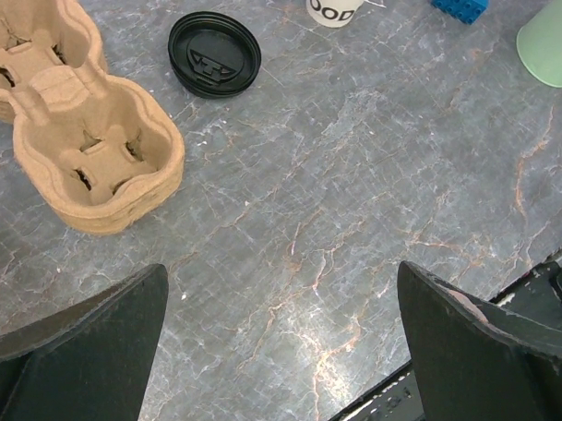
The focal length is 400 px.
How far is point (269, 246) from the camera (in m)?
0.389
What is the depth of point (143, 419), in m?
0.324
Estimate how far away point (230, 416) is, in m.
0.341
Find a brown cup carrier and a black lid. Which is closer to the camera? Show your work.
Brown cup carrier: at (99, 143), depth ≈ 33.0 cm
Black lid: at (212, 45), depth ≈ 41.3 cm
Comparison: 33.0 < 41.3
Answer: brown cup carrier
